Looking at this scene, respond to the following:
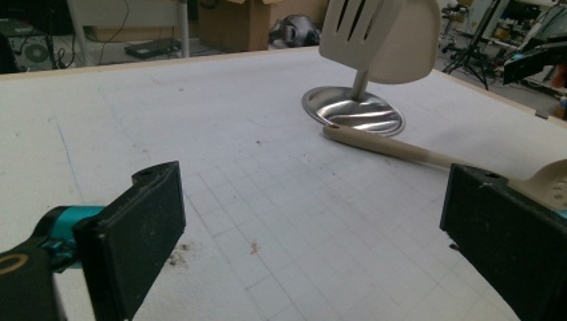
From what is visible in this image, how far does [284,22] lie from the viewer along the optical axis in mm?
2537

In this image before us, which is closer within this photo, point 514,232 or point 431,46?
point 514,232

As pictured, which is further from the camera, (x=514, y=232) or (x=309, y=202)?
(x=309, y=202)

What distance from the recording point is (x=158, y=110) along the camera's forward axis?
34.6cm

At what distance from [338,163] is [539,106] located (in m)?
3.01

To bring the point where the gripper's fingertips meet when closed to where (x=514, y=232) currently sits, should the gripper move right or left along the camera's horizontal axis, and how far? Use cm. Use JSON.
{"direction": "right", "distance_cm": 4.1}

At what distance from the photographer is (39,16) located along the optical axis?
80.01 inches

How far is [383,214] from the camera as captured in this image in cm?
25.8

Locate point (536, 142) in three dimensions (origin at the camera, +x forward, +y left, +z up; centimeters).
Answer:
(42.3, -37.1, 2.6)

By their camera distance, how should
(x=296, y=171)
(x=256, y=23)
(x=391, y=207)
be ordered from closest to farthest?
(x=391, y=207)
(x=296, y=171)
(x=256, y=23)

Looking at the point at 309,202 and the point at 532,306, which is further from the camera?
the point at 309,202

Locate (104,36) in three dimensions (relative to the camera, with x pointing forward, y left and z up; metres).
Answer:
(2.198, 1.366, 0.942)

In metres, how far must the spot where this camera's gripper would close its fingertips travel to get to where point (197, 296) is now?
0.12

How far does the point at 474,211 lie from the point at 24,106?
415mm

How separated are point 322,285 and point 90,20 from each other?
197.5 cm

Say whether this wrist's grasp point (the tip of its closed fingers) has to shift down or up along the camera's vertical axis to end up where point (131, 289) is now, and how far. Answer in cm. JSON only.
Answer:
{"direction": "down", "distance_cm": 2.2}

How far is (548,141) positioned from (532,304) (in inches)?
20.11

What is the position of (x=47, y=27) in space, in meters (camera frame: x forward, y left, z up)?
(2.052, 1.684, 0.945)

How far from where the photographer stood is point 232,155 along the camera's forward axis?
29.5cm

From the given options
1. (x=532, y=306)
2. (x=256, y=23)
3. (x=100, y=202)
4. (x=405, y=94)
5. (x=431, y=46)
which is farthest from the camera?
(x=256, y=23)

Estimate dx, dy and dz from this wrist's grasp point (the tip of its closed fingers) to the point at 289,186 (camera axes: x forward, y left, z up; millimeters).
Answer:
(157, 4, -17)

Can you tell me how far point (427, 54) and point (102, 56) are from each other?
2.27 metres

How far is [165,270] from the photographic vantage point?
188 millimetres

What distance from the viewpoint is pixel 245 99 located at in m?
0.40

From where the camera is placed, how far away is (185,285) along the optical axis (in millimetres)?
183

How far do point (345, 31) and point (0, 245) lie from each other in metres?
0.32

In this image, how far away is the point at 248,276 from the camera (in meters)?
0.19
